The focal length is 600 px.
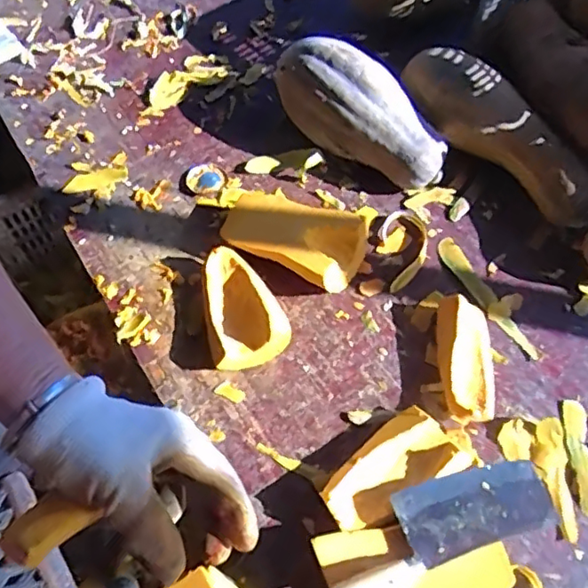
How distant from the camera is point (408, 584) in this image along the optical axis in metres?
0.611

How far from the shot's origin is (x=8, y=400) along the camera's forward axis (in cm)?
33.5

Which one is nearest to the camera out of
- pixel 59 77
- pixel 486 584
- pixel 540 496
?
pixel 486 584

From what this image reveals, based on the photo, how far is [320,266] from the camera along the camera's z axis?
81.7cm

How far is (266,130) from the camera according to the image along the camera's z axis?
107.7cm

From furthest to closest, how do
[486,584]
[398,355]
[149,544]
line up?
[398,355] > [486,584] > [149,544]

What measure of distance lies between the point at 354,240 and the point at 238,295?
18.8 cm

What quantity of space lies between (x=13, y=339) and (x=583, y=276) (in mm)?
807

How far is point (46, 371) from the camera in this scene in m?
0.347

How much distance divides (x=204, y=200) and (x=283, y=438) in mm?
421

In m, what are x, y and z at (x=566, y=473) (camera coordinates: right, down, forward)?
(0.331, 0.218, 0.727)

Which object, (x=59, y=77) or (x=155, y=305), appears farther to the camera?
(x=59, y=77)

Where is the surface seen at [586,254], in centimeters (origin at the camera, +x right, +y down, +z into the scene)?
(43.6, -5.9, 89.2)

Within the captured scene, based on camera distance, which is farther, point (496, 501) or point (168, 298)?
point (168, 298)

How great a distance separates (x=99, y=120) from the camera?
108.4 centimetres

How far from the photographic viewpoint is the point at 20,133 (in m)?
1.061

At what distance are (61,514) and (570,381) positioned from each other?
70.4cm

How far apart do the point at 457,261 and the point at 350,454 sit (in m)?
0.353

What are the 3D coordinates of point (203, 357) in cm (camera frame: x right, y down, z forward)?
(-12.5, 8.8, 83.0)

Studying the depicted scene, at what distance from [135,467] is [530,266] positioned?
2.588 ft

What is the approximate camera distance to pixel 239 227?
924 mm

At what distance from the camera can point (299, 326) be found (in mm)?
852

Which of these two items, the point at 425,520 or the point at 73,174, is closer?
the point at 425,520
